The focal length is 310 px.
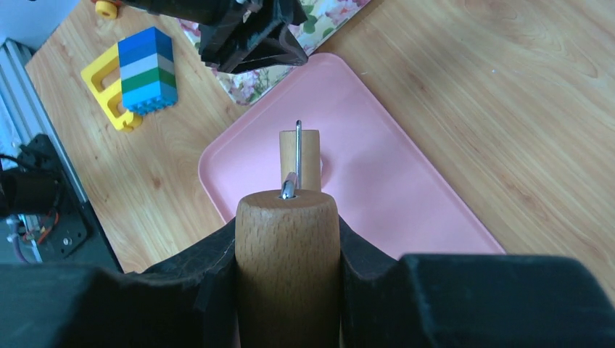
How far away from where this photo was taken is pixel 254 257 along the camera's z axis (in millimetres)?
88

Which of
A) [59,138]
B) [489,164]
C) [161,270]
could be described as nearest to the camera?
[161,270]

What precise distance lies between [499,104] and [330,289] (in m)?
0.29

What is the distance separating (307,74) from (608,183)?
301 mm

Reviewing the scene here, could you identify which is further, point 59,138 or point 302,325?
point 59,138

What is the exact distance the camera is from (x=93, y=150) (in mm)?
464

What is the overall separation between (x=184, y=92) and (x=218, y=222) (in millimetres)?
182

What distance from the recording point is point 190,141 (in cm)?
40.8

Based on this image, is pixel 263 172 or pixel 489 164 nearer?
pixel 489 164

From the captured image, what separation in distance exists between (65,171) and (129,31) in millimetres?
236

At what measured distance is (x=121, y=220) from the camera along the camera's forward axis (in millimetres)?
434

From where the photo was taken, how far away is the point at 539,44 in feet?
0.95

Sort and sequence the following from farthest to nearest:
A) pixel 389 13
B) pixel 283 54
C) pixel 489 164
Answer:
1. pixel 389 13
2. pixel 489 164
3. pixel 283 54

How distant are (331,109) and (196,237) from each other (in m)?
0.23

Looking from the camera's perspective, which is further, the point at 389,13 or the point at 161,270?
the point at 389,13

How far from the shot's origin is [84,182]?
0.46m

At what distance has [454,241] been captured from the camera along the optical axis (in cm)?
29.8

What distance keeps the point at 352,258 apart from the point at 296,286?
18mm

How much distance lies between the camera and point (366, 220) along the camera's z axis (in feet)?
1.07

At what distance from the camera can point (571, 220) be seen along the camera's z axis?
27.0 cm

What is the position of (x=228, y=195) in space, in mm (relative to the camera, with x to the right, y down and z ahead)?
(-93, 28, 380)

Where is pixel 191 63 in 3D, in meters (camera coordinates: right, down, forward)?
(-0.153, -0.147, 0.418)

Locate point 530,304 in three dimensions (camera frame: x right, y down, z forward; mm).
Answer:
(26, 15, 36)
